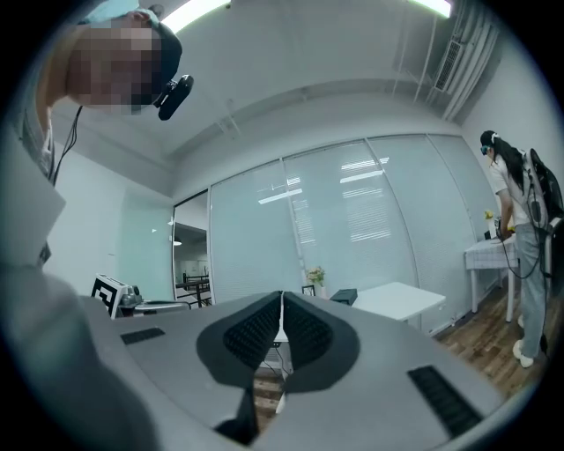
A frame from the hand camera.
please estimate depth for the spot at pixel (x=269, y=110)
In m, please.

1.87 m or so.

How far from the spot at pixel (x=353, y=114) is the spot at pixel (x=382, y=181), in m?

Just about 1.18 m.

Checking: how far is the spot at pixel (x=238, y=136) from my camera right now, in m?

Maybe 1.88 m.

